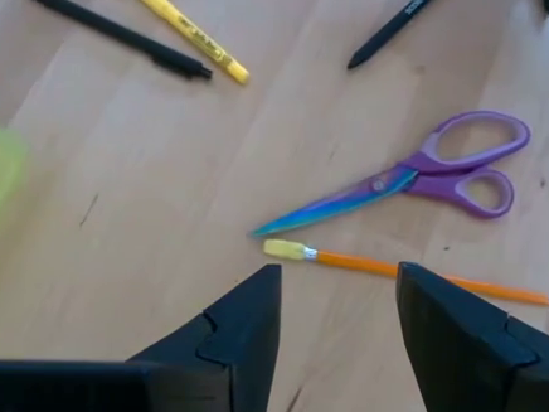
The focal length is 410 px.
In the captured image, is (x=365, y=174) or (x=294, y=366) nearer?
(x=294, y=366)

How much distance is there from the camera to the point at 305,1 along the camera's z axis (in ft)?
1.009

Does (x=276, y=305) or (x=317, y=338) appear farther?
(x=317, y=338)

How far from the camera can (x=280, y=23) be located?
0.301 meters

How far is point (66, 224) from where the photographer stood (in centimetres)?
25.4

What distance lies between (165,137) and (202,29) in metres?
0.086

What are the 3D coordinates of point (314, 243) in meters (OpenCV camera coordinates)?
(0.026, 0.024, 0.263)

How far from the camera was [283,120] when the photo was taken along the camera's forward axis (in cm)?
28.3

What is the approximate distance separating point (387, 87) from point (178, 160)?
0.158 metres

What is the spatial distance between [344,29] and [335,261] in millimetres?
174

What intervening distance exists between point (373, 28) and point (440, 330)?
11.12 inches

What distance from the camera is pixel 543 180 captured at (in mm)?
288

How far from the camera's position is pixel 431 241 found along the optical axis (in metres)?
0.270

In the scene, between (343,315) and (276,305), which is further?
(343,315)

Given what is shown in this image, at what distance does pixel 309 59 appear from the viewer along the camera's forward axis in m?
0.296

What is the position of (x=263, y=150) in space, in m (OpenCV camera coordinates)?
(-0.007, -0.037, 0.276)

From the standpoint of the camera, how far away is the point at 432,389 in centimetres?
8.2

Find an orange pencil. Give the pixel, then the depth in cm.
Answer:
[365,265], 25.9 cm
